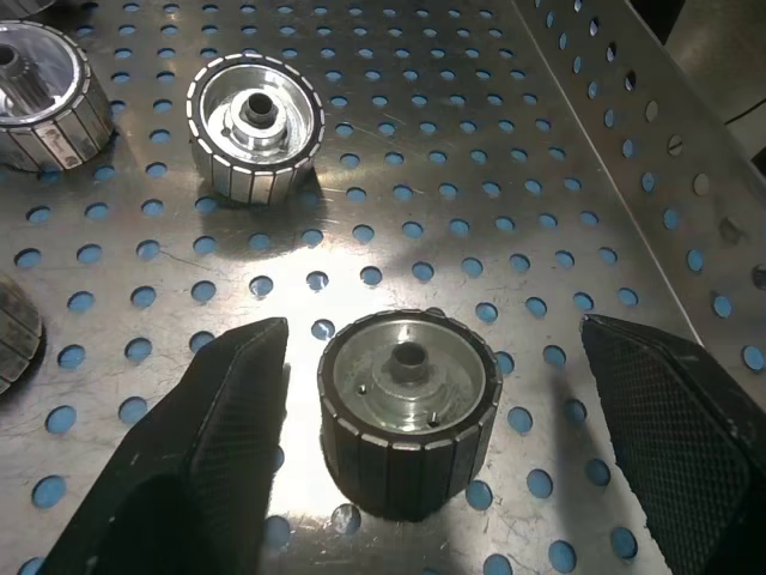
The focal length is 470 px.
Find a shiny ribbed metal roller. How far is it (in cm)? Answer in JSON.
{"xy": [254, 113], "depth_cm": 12.1}
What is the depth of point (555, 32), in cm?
19.0
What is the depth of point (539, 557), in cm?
9.8
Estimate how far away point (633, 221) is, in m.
0.153
